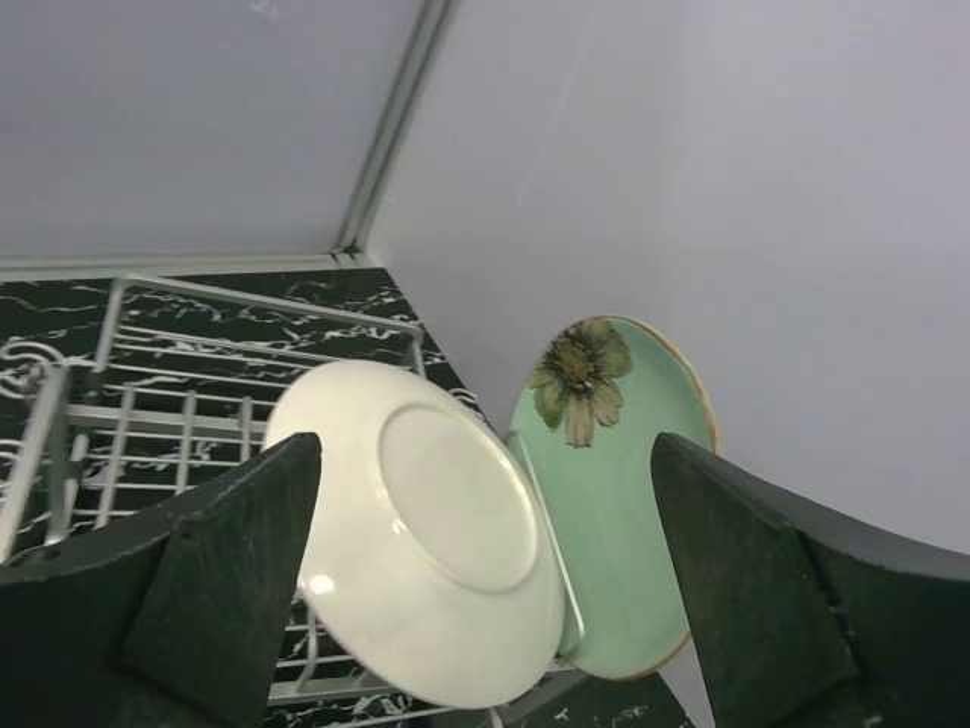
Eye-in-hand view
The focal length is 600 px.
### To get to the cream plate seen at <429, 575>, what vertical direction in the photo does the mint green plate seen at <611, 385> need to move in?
down

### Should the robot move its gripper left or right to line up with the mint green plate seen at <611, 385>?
right

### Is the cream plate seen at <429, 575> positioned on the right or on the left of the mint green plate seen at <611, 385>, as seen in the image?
left

